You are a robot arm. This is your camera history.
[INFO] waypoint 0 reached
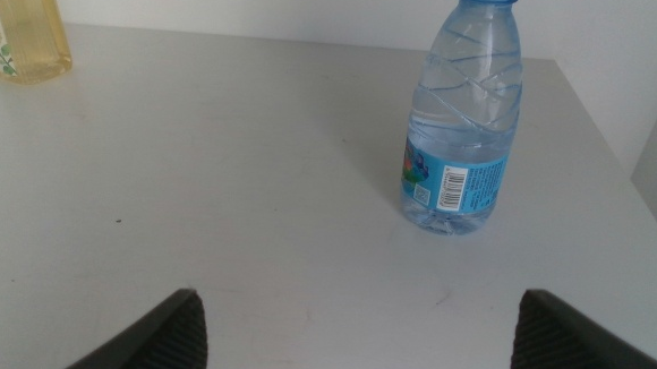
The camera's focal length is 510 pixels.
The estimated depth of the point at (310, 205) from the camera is 365 mm.
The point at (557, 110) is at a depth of 505 mm.
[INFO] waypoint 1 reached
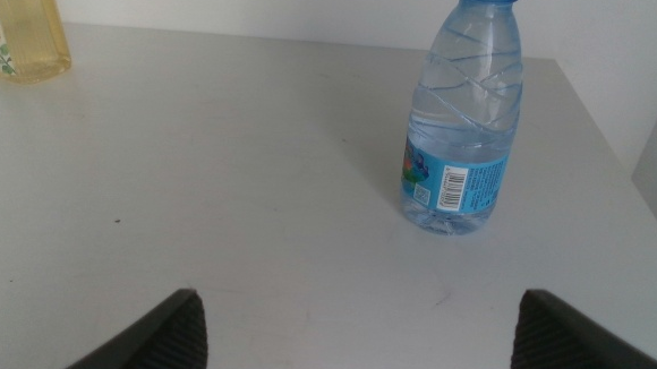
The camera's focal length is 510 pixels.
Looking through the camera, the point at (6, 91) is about 491 mm away.
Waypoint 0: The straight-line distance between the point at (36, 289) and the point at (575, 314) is 288 mm.
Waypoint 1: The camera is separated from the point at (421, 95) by 300 mm.
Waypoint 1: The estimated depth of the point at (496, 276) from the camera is 312 mm.
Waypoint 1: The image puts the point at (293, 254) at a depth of 322 mm.
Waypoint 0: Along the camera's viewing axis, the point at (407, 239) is 340 mm out.
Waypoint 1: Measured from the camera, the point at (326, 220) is 351 mm away.
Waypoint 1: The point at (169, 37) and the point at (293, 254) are 406 mm apart.
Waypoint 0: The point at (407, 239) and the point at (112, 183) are 217 mm apart.
